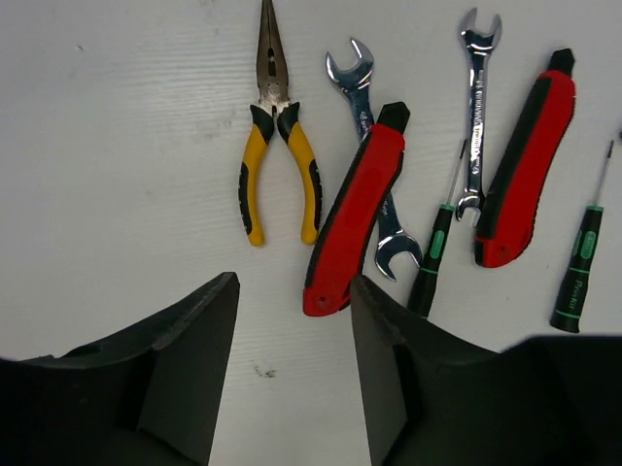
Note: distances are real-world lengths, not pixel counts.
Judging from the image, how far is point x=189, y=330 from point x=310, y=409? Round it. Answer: 10 inches.
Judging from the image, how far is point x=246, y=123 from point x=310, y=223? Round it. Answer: 3 inches.
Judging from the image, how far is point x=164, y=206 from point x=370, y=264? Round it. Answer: 6 inches.
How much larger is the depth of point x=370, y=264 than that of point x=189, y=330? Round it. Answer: 8 inches.
